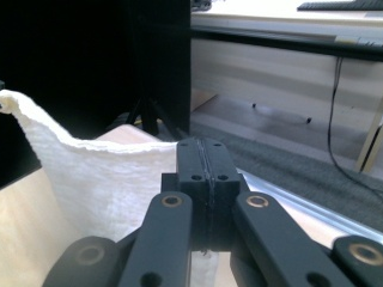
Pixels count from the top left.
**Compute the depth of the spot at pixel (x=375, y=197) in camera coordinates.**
1.28 meters.

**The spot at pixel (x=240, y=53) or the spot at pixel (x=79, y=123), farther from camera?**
The spot at pixel (x=240, y=53).

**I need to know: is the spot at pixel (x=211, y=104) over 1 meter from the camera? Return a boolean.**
True

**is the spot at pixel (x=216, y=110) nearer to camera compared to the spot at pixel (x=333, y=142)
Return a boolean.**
False

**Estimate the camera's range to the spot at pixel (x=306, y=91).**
1.42 meters.

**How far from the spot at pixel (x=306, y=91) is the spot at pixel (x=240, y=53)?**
0.43 meters.

